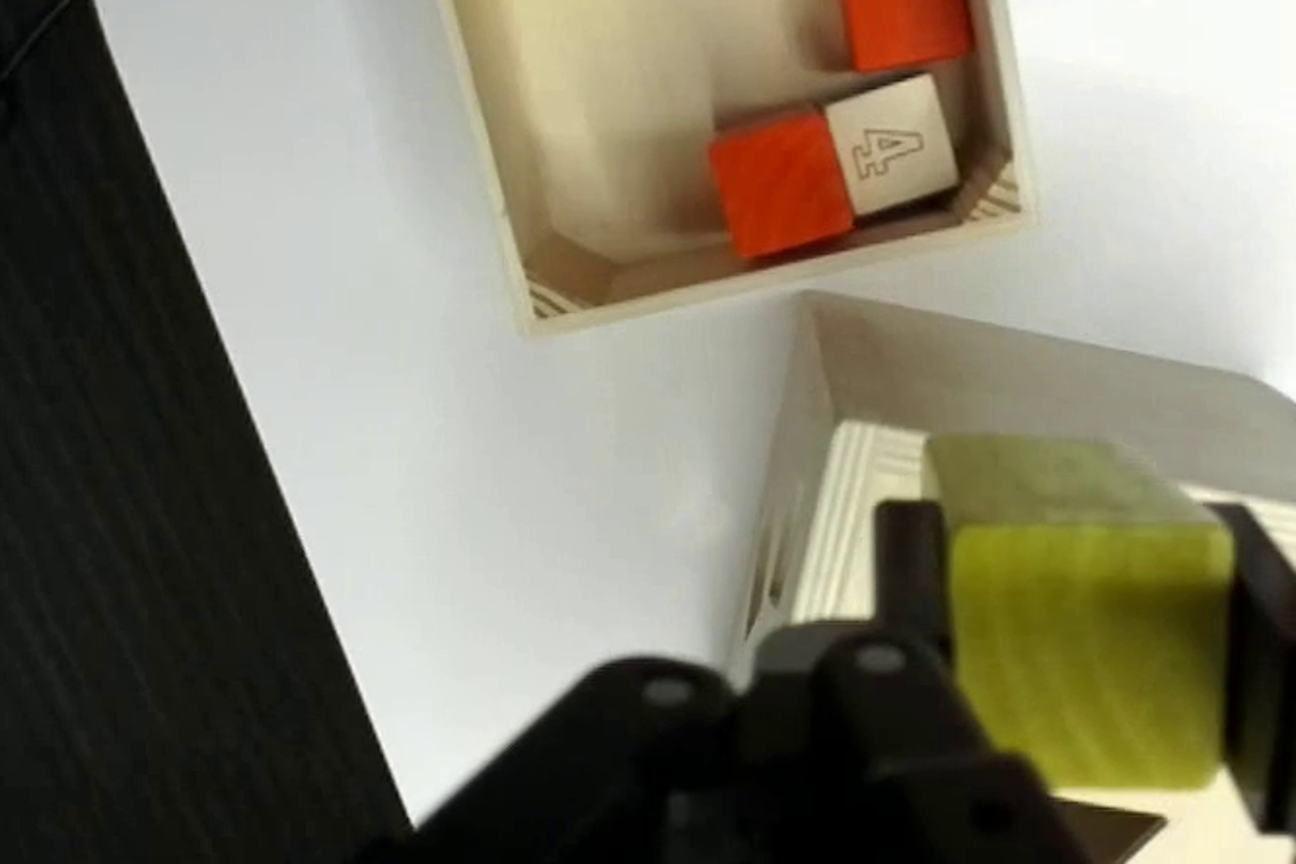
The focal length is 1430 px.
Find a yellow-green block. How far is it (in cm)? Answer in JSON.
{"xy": [1086, 684], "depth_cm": 14.7}
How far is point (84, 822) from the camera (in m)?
1.32
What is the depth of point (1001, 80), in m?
0.35
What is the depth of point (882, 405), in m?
0.29
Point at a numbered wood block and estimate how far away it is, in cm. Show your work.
Location: (892, 146)
Opposite edges: (876, 89), (911, 202)
Size in pixels = √((911 - 876)² + (202 - 89)²) = 118 px
Physical size ≈ 3.1 cm
Distance = focal length × physical size / size in pixels = 1430 × 3.1 / 118 = 37.6 cm
